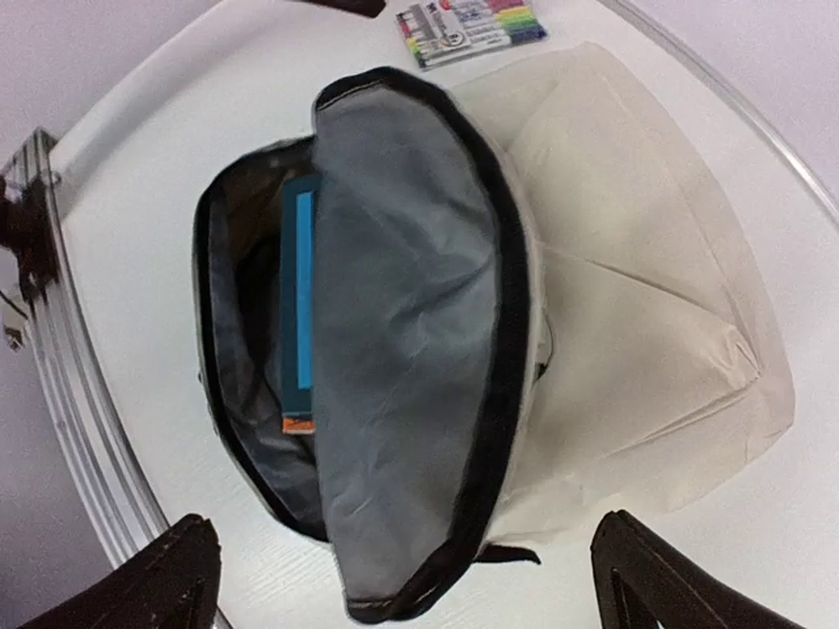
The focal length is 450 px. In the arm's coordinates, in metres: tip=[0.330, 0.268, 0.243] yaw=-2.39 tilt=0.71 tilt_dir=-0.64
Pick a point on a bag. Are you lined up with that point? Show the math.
Bag: pixel (522, 370)
Where the gripper would land if lowered straight down: (440, 502)
Gap right in the image ≈ 0.028 m
Gap up in the image ≈ 0.043 m
Image right, in the arm's axes = (cos(yaw), sin(yaw)) = (cos(-2.39), sin(-2.39)) = (-0.731, -0.683)
Image up, in the arm's axes = (-sin(yaw), cos(yaw)) = (0.683, -0.731)
Move = gap right × image right + gap up × image up = 0.028 × (-0.731, -0.683) + 0.043 × (0.683, -0.731) = (0.009, -0.051) m
Target = tip + move = (0.330, 0.268) + (0.009, -0.051) = (0.339, 0.217) m
Length of the move = √(0.009² + (-0.051)²) = 0.052 m
Lined up (within 0.02 m)? 0.052 ≥ 0.02, so no
